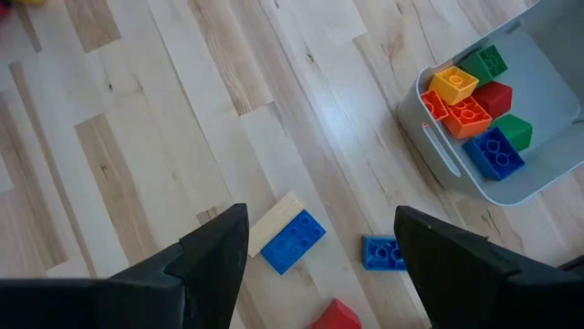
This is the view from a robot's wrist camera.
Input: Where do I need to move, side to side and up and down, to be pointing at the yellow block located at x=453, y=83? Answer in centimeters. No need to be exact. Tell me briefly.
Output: Adjust 15 cm right and 3 cm up.
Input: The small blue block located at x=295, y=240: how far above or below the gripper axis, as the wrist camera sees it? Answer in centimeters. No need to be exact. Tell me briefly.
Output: Looks like 12 cm down.
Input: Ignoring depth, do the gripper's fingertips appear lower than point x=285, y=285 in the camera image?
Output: No.
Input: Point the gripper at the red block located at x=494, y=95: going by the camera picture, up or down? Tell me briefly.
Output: Camera frame says up.
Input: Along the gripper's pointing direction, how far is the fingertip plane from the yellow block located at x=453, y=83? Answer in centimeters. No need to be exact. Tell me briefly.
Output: 21 cm forward.
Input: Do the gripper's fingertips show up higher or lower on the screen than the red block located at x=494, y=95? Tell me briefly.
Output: The gripper's fingertips are lower in the image.
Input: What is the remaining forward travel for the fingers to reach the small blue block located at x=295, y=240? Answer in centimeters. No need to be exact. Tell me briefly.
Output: 16 cm from the fingertips.
